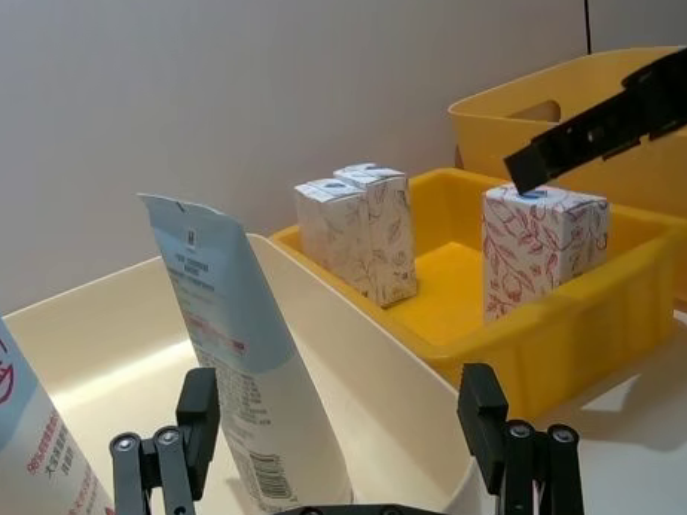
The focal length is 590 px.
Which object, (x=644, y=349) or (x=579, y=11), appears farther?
(x=579, y=11)

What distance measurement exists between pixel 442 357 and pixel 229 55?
29.9cm

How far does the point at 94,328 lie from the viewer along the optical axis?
1.469ft

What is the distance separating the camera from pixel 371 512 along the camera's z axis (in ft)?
0.397

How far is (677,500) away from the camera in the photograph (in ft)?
0.840

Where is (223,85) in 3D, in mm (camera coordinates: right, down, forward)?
(-92, -132, 450)

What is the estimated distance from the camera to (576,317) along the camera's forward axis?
0.301 m

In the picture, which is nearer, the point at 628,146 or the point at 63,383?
the point at 628,146

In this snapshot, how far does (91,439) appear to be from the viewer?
0.389 metres

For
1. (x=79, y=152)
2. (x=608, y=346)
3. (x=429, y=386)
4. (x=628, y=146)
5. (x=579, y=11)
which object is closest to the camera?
(x=628, y=146)

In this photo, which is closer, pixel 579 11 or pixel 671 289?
pixel 671 289

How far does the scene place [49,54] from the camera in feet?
1.294

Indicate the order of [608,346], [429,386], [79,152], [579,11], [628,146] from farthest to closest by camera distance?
[579,11], [79,152], [608,346], [429,386], [628,146]

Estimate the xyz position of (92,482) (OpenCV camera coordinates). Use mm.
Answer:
(-111, 100, 252)

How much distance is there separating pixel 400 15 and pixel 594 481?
38.5cm

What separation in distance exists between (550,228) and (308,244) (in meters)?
0.195

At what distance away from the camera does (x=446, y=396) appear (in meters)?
0.236

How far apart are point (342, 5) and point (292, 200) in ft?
0.528

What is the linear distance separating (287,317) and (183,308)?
0.195 meters

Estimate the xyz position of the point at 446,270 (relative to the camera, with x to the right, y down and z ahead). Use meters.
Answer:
(0.086, 0.011, 0.494)

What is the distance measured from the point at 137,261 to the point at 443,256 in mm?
258

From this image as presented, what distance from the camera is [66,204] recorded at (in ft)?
1.395

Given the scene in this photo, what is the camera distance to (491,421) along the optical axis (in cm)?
16.2
